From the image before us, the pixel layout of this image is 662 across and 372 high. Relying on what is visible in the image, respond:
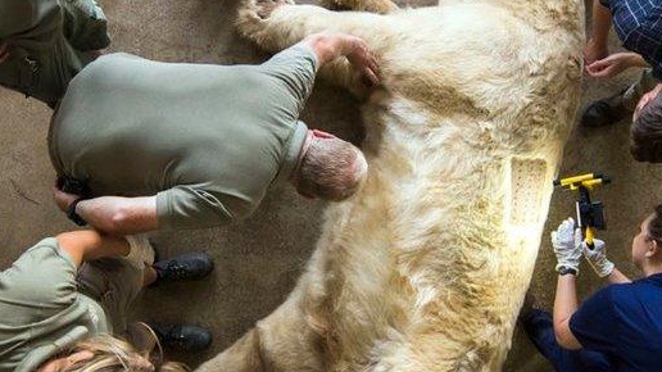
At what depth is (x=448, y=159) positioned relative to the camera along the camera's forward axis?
279 cm

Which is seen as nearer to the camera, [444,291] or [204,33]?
[444,291]

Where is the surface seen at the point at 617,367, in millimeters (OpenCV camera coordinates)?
(1336, 844, 2837)

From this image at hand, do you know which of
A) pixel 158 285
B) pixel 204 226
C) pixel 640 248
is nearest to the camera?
pixel 204 226

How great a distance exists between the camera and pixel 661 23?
7.88ft

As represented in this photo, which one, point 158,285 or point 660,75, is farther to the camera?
point 158,285

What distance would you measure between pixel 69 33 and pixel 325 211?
5.01 ft

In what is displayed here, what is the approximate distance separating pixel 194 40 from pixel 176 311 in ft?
5.11

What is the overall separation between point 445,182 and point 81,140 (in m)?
1.52

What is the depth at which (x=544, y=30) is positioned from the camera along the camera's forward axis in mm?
2973

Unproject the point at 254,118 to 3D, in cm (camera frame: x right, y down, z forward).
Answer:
(-27, -24, 222)

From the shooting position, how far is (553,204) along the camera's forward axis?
11.8ft

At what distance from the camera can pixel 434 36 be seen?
9.62 ft

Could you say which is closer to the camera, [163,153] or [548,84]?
[163,153]

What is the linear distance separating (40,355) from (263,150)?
0.98 meters

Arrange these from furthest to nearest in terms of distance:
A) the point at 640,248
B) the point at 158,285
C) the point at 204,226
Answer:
the point at 158,285 > the point at 640,248 > the point at 204,226

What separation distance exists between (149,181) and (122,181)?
114mm

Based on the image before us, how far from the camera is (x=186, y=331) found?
136 inches

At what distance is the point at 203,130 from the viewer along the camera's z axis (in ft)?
7.18

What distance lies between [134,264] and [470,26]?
1.93 metres

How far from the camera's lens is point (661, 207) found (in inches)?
103

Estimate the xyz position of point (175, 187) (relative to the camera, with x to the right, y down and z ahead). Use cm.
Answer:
(-55, 1, 221)

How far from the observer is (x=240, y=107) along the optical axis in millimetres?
2237
